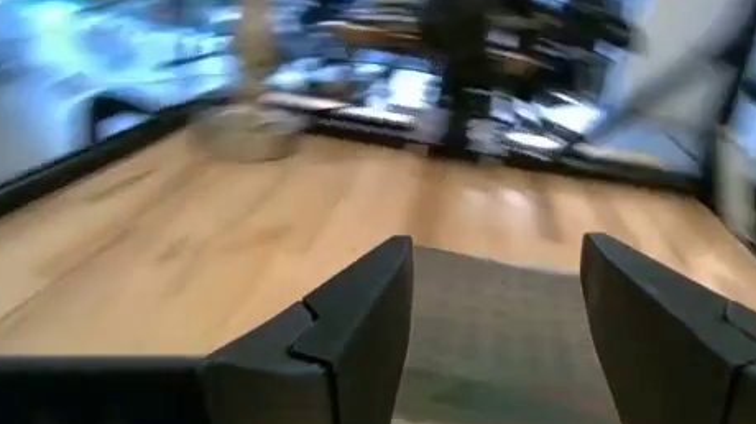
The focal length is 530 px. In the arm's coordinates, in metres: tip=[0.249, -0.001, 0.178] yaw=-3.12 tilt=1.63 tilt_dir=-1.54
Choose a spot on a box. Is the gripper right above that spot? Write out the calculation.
Box: pixel (497, 344)
Where the gripper would land: below the picture
Error right in the picture ≈ 0.038 m
Error up in the picture ≈ 0.147 m
Picture right, in the arm's axes = (cos(yaw), sin(yaw)) = (cos(-3.12), sin(-3.12)) = (-1.000, -0.022)
Picture up, in the arm's axes = (-sin(yaw), cos(yaw)) = (0.022, -1.000)
Move = error right · picture right + error up · picture up = 0.038 · (-1.000, -0.022) + 0.147 · (0.022, -1.000) = (-0.035, -0.148) m
New position = tip + move = (0.249, -0.001) + (-0.035, -0.148) = (0.214, -0.149) m
Length of the move = √((-0.035)² + (-0.148)²) = 0.152 m
Lined up (within 0.02 m)? 0.152 ≥ 0.02, so no
